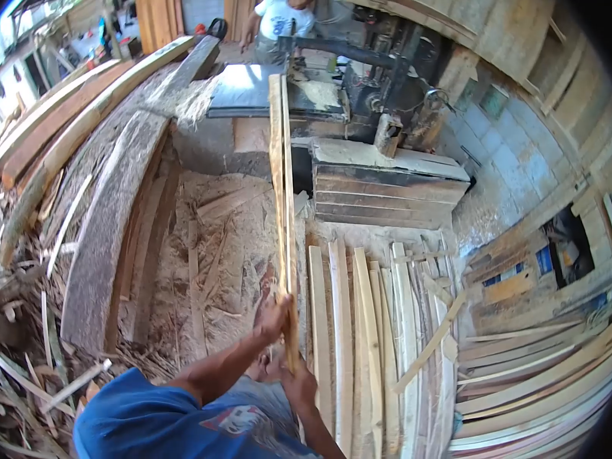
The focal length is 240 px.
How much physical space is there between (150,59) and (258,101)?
158.2cm

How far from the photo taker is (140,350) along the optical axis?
37.54 inches

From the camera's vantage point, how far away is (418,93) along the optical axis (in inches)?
49.54

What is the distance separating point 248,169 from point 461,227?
74.69 inches

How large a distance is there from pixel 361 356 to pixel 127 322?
1474mm

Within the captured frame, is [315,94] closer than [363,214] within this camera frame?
Yes

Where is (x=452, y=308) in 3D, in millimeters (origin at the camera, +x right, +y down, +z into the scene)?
(1188, 615, 1533)

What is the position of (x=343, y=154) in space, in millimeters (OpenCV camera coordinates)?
(227, -445, 1330)

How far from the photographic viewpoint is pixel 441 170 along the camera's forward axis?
1374 mm

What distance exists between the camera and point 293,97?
1233 mm

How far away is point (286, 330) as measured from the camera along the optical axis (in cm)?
53.8

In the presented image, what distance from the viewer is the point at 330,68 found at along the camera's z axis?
1.450 m

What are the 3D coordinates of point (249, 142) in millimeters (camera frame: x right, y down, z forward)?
(-363, -570, 1434)

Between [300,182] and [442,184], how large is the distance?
108.1cm

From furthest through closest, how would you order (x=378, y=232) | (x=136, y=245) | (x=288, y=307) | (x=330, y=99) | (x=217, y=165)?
(x=378, y=232) > (x=217, y=165) > (x=330, y=99) > (x=136, y=245) > (x=288, y=307)

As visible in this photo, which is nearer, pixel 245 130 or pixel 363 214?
pixel 245 130

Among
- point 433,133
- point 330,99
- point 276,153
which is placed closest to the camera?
point 276,153

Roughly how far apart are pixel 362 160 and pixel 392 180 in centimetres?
22.3

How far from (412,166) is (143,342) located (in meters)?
1.952

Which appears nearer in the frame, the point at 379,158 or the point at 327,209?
the point at 379,158

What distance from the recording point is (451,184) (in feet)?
4.559

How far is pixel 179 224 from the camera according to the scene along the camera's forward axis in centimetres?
147.7

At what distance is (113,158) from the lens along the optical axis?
902 mm
